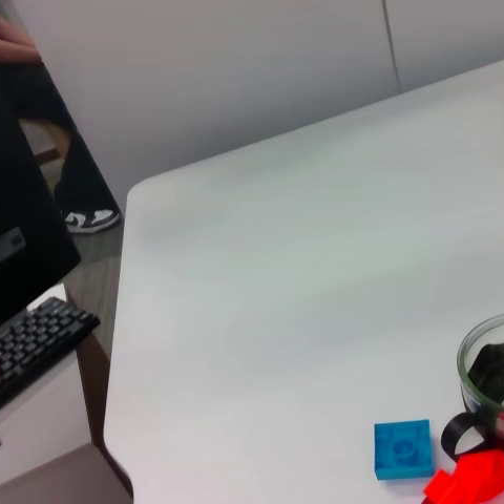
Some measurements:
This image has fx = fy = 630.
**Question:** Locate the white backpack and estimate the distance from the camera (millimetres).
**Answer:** There isn't a white backpack in this view.

**Question:** How broad is the blue block, in millimetres? Tell me briefly.
**Answer:** roughly 32 mm

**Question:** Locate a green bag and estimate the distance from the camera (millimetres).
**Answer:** This image doesn't seem to have a green bag in it.

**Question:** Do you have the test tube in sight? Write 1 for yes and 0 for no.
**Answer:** 0

**Question:** Give the pixel coordinates of a keyboard.
**Answer:** (12, 358)

